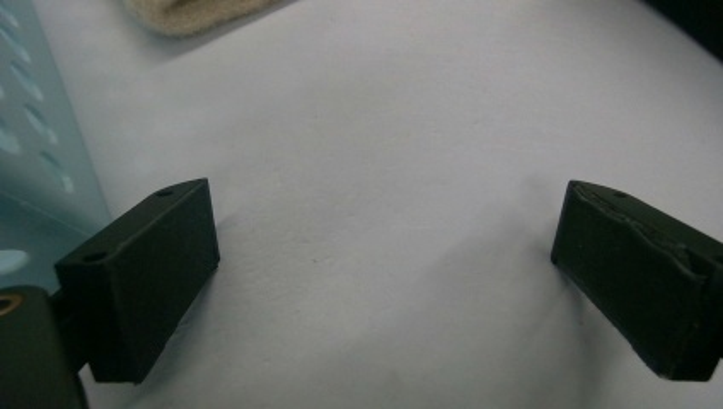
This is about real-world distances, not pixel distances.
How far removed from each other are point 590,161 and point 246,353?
11.4 cm

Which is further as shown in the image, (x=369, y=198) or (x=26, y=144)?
(x=369, y=198)

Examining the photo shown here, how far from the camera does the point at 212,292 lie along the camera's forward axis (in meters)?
0.094

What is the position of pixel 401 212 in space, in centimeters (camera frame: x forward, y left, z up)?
(10.5, -1.1, -0.2)

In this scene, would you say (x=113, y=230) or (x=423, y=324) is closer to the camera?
(x=113, y=230)

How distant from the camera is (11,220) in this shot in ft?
0.228

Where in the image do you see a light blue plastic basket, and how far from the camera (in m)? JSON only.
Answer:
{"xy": [34, 128], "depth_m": 0.083}

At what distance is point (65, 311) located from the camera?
0.058 m

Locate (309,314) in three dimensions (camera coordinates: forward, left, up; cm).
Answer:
(9.2, 1.3, -2.7)

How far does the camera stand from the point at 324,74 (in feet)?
0.411

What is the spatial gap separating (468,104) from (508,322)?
69 millimetres

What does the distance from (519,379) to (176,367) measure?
8.1cm

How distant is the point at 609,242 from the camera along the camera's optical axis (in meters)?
0.071

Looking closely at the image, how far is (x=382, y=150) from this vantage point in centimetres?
11.3

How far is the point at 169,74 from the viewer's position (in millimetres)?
123

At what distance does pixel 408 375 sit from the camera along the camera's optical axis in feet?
0.284

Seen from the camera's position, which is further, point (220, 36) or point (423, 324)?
point (220, 36)

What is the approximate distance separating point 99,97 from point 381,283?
0.353 ft
